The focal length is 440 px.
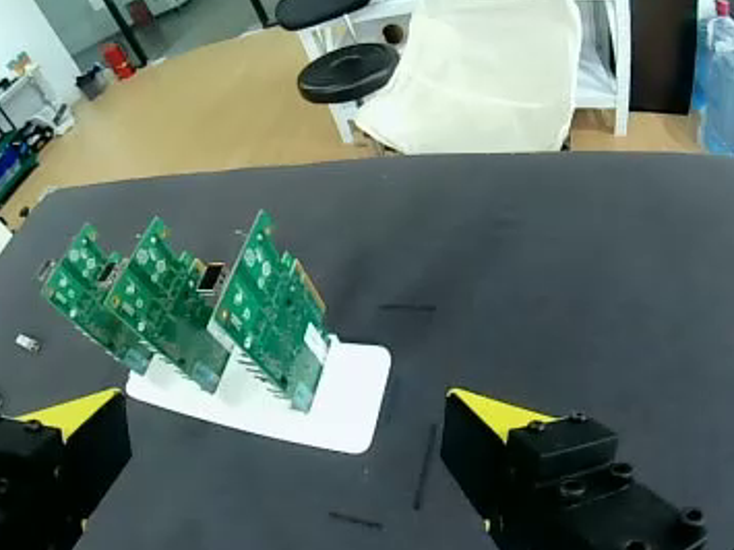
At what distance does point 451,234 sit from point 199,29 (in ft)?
12.71

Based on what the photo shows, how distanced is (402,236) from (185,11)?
12.685 ft

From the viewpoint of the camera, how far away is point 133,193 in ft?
1.85

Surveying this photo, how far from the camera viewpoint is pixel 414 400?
0.28 meters

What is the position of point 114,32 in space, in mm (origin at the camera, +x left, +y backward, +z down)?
(2379, -3229, -2363)

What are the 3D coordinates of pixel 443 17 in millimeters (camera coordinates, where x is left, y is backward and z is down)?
(-244, -1084, -726)

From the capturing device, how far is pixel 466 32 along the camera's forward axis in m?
1.06

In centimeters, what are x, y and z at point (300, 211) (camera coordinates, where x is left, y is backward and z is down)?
(6.6, -43.1, -6.3)

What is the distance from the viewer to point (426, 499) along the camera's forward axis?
236 millimetres

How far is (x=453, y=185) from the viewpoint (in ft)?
1.29

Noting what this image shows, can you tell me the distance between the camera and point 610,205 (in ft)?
1.07

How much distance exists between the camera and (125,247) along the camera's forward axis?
0.49 metres

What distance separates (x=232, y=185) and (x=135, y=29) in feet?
13.13

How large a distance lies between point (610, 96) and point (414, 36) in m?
0.70

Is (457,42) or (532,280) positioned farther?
(457,42)

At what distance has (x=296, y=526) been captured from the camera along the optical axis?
0.24 metres

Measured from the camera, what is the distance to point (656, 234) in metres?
0.30

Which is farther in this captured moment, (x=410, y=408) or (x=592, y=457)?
(x=410, y=408)

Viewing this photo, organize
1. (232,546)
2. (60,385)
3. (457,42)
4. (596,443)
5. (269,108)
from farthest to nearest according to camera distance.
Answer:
(269,108), (457,42), (60,385), (232,546), (596,443)

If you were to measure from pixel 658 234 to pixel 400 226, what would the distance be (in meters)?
0.23

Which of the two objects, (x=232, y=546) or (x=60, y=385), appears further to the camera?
(x=60, y=385)

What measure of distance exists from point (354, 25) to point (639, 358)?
1.53 m

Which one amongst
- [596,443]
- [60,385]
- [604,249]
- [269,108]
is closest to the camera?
[596,443]
